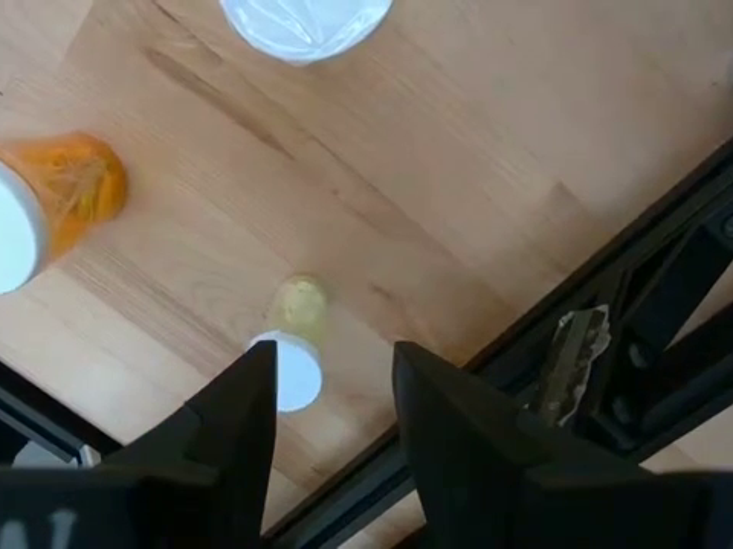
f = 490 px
Would rotating the camera to the right push the wider orange bottle at (2, 199) further from the centre of view?
Yes.

If this photo were mirrored side-to-side, on which side of centre would the wider orange bottle at (2, 199) be: left or right?
Right.

